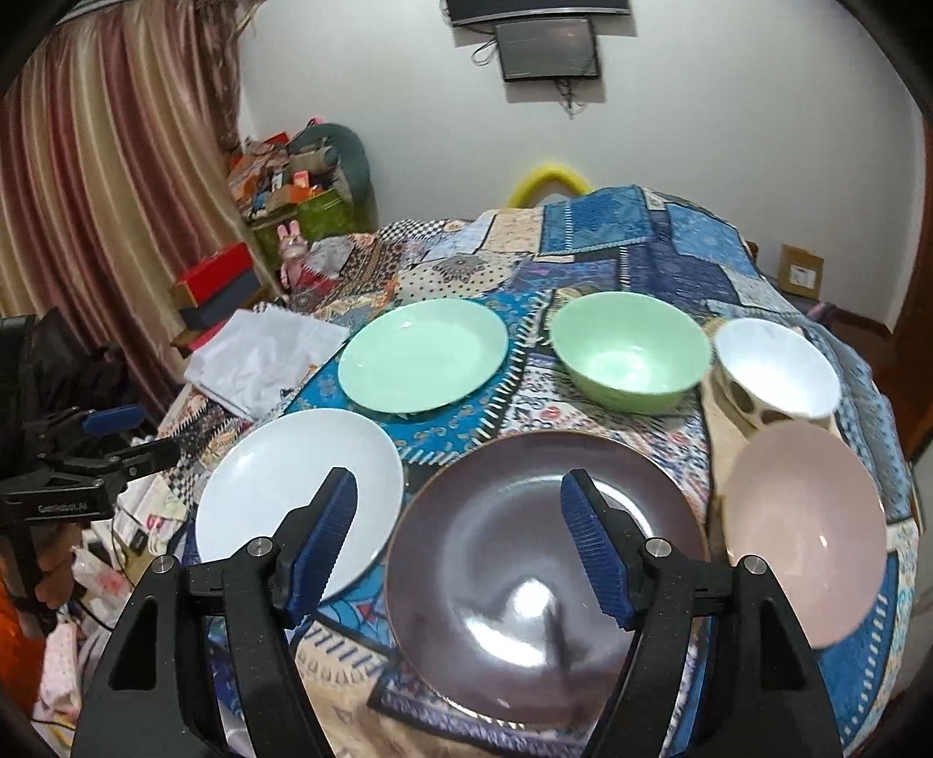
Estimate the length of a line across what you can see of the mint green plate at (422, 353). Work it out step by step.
Physical span: about 18.5 cm
Edges: (338, 380), (508, 332)
Span in pixels = sqrt((508 - 338)^2 + (380 - 332)^2) = 177 px
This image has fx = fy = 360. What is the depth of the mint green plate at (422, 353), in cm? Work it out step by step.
Depth = focal length * physical span / span in pixels = 360 * 18.5 / 177 = 37.6 cm
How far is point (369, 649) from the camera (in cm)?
16.7
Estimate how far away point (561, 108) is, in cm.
110.6
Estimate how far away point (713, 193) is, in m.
1.08
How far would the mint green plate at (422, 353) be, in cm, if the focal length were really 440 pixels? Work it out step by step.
Depth = focal length * physical span / span in pixels = 440 * 18.5 / 177 = 46.0 cm
